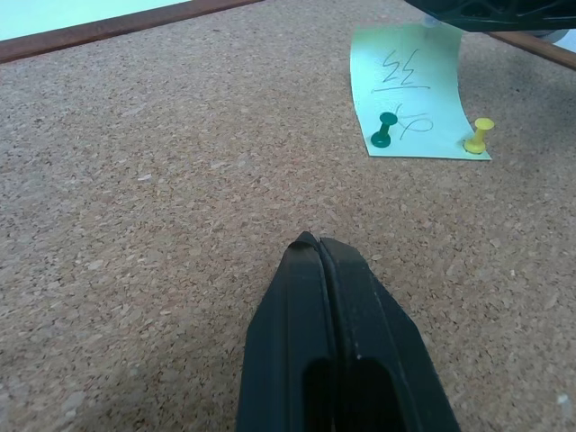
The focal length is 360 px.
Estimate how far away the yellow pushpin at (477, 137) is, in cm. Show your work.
Physical size ≈ 1.4 cm
Edge pixels: (472, 153), (484, 118)
Size in the image = sqrt((484 - 472)^2 + (153 - 118)^2) = 37 px
Distance = focal length * physical size / size in the image = 360 * 1.4 / 37 = 13.6 cm
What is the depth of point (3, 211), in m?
0.110
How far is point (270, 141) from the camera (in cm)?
14.1
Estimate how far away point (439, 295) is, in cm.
10.3
